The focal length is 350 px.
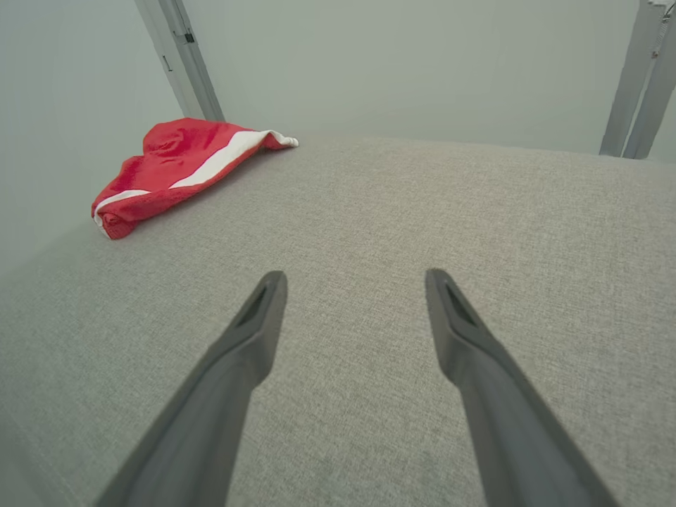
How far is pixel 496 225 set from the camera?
273 mm

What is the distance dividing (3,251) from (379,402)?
0.794m

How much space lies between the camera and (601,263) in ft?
0.741

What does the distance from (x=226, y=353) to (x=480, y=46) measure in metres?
0.704

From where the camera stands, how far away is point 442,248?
26.4 centimetres

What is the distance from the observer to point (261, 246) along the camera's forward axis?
0.313m

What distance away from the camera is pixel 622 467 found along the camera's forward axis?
0.144 m

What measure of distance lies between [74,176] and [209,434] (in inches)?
34.24

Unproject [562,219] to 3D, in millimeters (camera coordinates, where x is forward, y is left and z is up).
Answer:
(267, -175, 27)

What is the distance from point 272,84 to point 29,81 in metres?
0.497

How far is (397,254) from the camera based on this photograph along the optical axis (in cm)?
26.9

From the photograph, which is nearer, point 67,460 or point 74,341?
point 67,460

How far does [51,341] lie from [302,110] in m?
0.758

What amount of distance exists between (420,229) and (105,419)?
0.263 meters

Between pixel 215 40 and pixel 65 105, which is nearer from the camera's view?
pixel 65 105

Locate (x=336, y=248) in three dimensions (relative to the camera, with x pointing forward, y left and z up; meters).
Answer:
(0.289, 0.001, 0.004)

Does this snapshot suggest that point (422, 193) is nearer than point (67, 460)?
No

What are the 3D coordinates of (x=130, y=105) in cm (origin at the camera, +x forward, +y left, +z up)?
(80.2, 48.1, 34.3)

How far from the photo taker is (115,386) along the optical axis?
243mm

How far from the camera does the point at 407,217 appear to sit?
0.303 meters

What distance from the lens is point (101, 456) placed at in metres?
0.214

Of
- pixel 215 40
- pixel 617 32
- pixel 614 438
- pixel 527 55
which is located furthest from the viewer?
pixel 215 40

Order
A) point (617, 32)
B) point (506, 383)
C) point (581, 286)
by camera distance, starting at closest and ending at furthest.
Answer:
point (506, 383), point (581, 286), point (617, 32)
